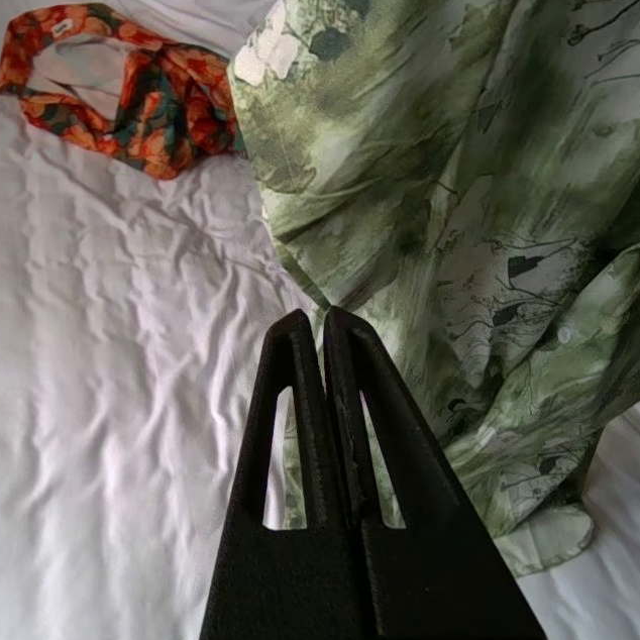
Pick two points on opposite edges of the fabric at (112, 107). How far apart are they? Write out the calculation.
Physical size ≈ 20.4 cm
Edge pixels: (94, 150), (146, 29)
Size in the image = √((146 - 94)² + (150 - 29)²) = 132 px
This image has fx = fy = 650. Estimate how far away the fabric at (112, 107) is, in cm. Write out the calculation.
Distance = focal length × physical size / size in the image = 650 × 20.4 / 132 = 100.5 cm
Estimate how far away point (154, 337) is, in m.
0.807
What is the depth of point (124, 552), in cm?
64.1
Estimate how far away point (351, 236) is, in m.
0.307
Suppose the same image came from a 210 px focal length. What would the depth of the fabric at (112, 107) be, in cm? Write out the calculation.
Distance = focal length × physical size / size in the image = 210 × 20.4 / 132 = 32.5 cm
